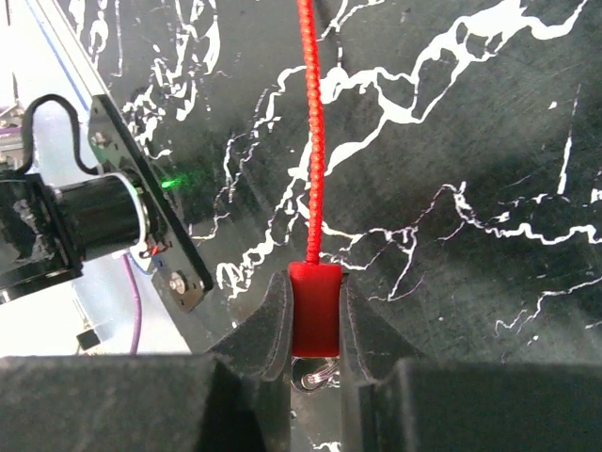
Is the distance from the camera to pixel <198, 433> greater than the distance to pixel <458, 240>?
no
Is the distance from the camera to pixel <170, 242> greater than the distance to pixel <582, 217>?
yes
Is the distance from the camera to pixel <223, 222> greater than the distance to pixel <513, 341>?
yes
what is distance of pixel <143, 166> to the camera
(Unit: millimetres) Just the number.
339
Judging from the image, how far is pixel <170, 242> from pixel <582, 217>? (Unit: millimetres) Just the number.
290
